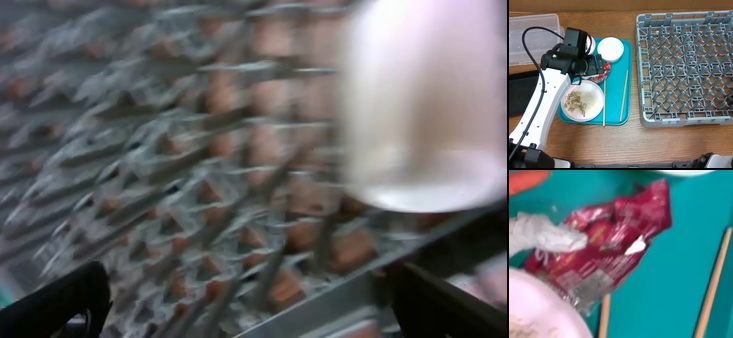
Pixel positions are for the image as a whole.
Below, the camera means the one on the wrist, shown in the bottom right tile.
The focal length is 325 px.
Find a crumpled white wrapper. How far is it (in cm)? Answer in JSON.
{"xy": [528, 235], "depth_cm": 23.9}
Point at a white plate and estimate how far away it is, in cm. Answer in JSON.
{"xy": [561, 332], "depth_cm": 25.8}
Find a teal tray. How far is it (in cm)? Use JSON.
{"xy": [662, 301], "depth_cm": 28.5}
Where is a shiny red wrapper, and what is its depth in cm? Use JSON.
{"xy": [605, 247], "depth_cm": 25.2}
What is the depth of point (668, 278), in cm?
28.5
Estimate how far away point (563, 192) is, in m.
0.267
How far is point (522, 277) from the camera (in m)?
0.243
